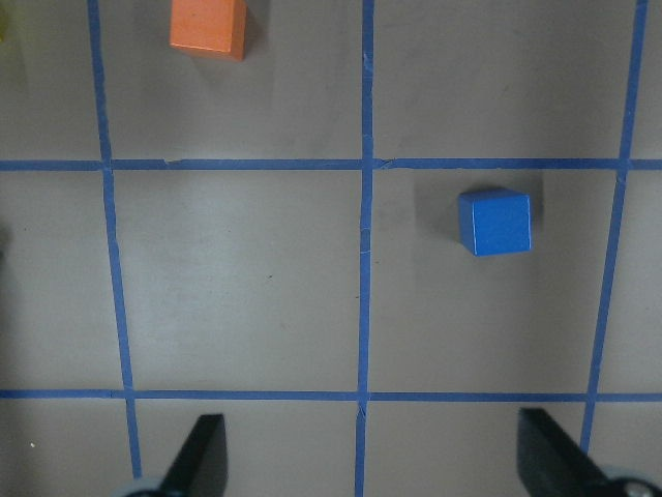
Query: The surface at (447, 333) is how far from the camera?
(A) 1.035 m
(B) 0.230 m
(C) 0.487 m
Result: (C)
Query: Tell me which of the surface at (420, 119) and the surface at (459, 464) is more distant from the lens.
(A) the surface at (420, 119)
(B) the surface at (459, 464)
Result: (B)
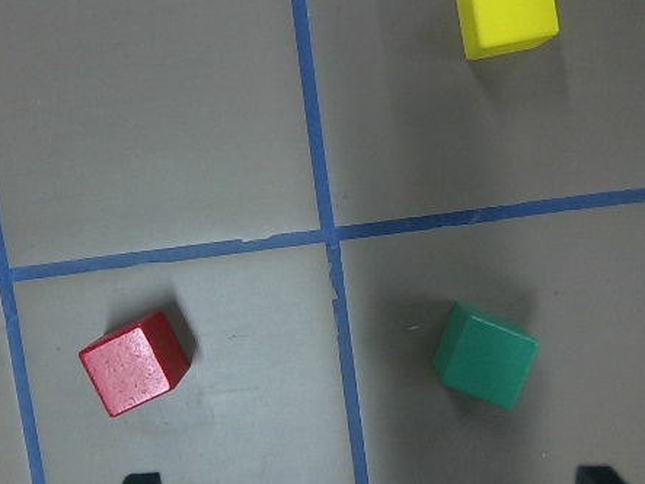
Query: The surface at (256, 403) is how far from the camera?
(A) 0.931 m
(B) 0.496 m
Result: (B)
